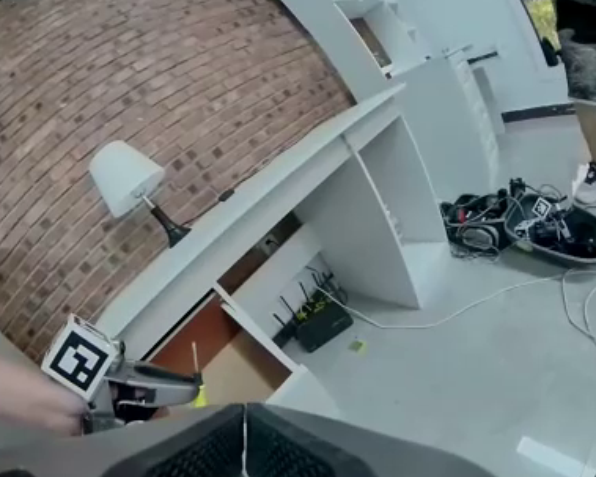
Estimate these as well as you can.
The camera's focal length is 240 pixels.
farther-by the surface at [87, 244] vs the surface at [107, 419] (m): 0.545
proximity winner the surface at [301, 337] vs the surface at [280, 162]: surface at [280, 162]
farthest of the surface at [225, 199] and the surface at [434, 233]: surface at [434, 233]
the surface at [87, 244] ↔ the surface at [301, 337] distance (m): 1.018
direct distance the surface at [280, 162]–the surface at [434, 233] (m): 0.763
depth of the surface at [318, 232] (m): 1.088
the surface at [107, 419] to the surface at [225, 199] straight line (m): 0.709
